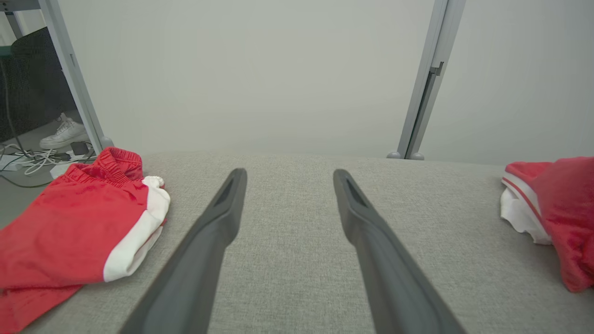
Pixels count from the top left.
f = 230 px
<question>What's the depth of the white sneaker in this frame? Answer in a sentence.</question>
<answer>The picture puts the white sneaker at a depth of 1.175m.</answer>
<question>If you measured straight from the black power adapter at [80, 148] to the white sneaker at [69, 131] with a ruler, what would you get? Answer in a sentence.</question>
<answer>A string stretched from the black power adapter at [80, 148] to the white sneaker at [69, 131] would measure 0.105m.</answer>
